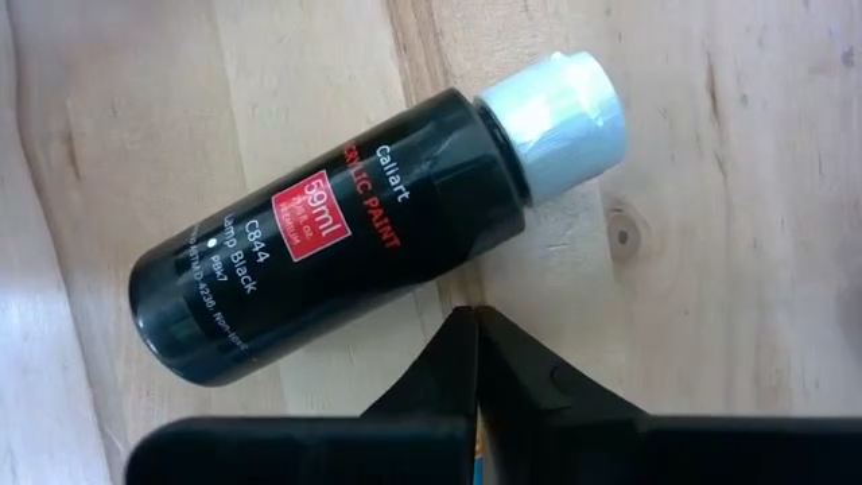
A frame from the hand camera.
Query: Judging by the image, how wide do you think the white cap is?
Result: 0.8 inches
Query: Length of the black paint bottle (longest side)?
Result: 3.5 inches
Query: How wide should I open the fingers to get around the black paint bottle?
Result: 1.0 inches
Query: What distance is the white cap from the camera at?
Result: 2.9 inches
